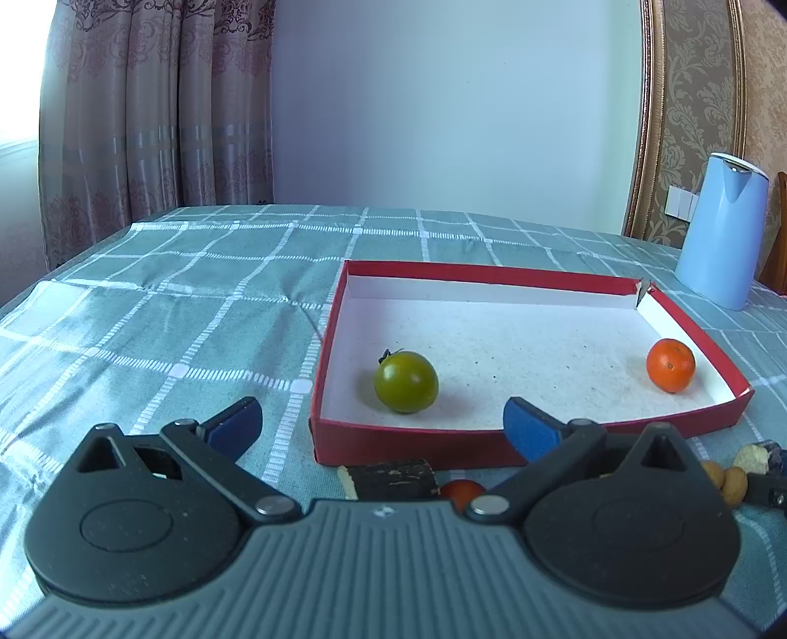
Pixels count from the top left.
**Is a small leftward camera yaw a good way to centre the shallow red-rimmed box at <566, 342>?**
No.

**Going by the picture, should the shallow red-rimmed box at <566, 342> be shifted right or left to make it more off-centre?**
Right.

